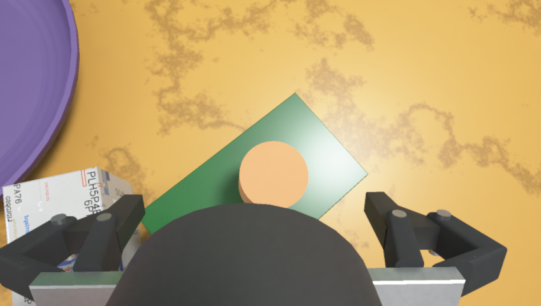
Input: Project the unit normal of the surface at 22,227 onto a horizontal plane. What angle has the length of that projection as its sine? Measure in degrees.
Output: 0°.
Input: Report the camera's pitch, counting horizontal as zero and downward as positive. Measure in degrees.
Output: 75°.
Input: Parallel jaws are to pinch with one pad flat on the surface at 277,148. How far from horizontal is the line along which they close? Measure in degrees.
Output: 90°.
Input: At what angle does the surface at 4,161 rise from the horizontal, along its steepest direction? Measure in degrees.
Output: 23°.
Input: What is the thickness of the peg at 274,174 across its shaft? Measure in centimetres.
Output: 3.3 centimetres.
